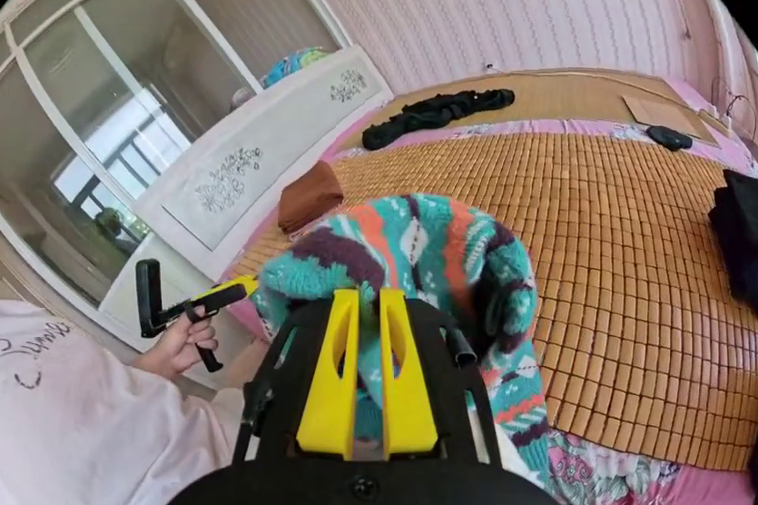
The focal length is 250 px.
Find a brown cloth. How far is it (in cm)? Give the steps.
Position in the image: (309, 198)
Endpoints: (278, 217), (336, 178)
Apparent size = sqrt((336 - 278)^2 + (217 - 178)^2) = 70 px
Physical size: about 25.9 cm
Depth = focal length * physical size / apparent size = 250 * 25.9 / 70 = 92.5 cm
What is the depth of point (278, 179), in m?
1.25
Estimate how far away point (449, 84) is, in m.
1.33
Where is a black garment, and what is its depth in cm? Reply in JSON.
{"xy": [433, 113], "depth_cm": 99.1}
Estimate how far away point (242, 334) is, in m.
1.42
